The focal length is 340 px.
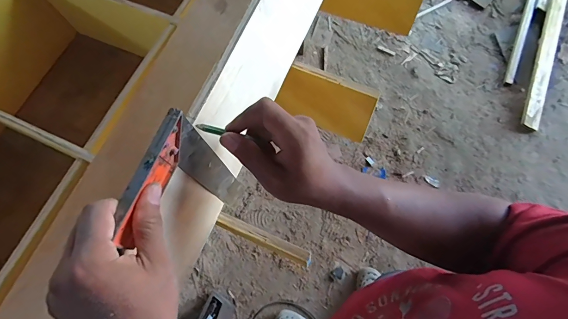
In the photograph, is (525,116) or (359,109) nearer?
(359,109)

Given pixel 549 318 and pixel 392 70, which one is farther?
pixel 392 70

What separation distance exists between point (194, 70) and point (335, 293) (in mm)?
1200

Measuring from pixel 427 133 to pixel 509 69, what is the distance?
1.935ft

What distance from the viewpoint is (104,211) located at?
0.256m

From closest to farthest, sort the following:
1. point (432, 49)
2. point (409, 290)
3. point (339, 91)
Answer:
point (409, 290) < point (339, 91) < point (432, 49)

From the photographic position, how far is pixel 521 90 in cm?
172.2

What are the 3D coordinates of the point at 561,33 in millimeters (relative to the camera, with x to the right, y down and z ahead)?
(1491, -675, 1811)

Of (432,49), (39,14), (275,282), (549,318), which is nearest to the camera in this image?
(549,318)

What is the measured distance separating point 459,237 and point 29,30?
3.173 ft

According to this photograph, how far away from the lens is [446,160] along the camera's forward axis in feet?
5.306

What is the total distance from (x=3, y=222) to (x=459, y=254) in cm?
91.8

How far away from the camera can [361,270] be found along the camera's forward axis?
58.32 inches

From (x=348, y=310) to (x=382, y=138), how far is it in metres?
1.333

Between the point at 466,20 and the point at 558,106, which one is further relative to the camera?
the point at 466,20

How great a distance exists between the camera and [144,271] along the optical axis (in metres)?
0.254

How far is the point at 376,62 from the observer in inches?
71.33

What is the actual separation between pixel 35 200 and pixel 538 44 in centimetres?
229.4

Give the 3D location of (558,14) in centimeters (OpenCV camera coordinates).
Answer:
(141.0, -74.5, 173.1)

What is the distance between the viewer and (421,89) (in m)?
1.727

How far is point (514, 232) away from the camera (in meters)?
0.367

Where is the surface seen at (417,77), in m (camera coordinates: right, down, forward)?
(0.700, -0.431, 1.769)

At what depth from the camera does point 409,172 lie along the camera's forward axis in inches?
64.10
